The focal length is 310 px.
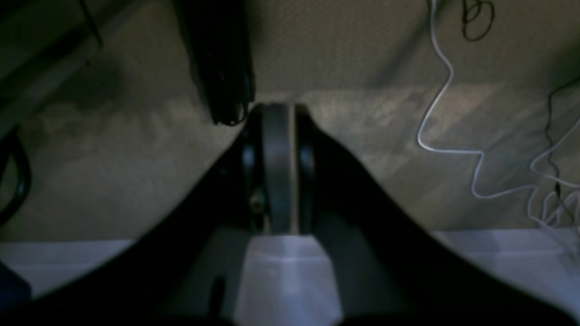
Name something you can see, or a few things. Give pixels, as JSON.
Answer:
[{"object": "white cable", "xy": [446, 88]}]

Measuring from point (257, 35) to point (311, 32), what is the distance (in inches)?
4.45

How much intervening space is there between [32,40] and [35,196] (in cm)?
108.7

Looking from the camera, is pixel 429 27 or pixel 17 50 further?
pixel 429 27

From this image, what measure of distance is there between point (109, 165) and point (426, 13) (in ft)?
3.014

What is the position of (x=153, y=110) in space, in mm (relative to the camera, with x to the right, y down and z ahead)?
(-345, -134, 772)

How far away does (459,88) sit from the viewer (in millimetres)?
756

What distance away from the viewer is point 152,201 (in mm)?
1021

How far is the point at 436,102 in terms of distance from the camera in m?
0.783

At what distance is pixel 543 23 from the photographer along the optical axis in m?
0.651

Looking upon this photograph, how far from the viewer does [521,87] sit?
0.762 metres

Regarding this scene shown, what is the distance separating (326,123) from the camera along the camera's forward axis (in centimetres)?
80.5

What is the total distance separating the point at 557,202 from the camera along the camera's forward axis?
44.24 inches

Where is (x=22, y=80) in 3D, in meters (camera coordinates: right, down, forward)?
(-0.138, -0.043, 0.155)

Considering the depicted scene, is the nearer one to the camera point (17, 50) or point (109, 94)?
point (17, 50)

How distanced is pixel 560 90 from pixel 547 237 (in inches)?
30.50

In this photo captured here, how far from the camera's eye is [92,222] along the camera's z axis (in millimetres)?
1081

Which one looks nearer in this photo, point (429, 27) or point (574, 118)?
point (429, 27)
